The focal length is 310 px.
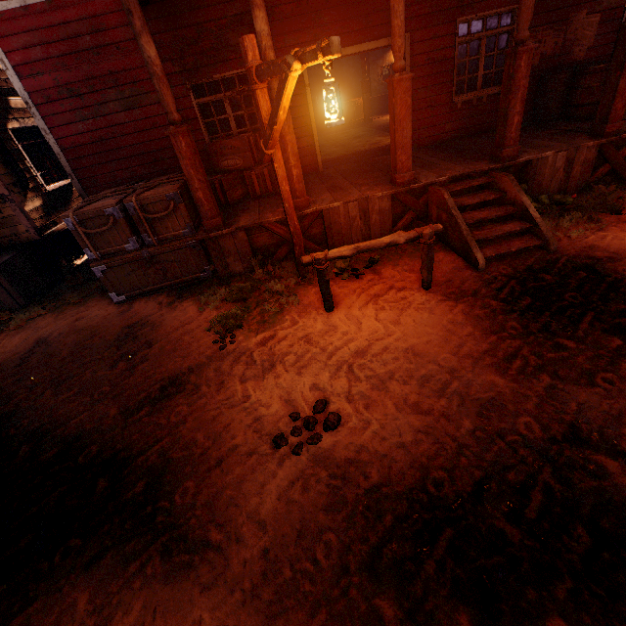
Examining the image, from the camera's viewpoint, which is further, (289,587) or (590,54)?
(590,54)

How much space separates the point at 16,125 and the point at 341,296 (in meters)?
9.73

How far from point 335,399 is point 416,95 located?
7.71 metres

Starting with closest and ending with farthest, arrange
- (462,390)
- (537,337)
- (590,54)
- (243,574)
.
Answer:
(243,574)
(462,390)
(537,337)
(590,54)

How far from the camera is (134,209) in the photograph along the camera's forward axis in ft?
18.4

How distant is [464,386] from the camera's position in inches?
126

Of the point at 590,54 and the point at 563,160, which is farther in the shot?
the point at 590,54

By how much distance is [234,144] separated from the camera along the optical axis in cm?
654

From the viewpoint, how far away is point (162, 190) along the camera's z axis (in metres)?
5.55

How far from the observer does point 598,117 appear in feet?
19.4

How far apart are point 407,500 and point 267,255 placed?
4992mm

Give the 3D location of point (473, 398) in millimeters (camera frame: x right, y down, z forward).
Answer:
(1580, 841, 3074)

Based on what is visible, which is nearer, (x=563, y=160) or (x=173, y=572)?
(x=173, y=572)

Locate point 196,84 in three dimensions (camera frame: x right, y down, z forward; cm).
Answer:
(-254, -497, 680)

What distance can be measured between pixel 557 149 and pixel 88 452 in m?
8.64

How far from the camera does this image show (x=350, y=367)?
3732 millimetres

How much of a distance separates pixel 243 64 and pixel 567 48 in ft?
25.0

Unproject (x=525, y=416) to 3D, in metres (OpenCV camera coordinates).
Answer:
(1.93, 0.93, 2.84)

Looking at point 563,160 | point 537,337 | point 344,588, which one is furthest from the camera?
point 563,160

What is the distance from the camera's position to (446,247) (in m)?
5.58

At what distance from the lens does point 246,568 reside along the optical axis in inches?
90.5

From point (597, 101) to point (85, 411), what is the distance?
11.2 m

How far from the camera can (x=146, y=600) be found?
7.43 feet
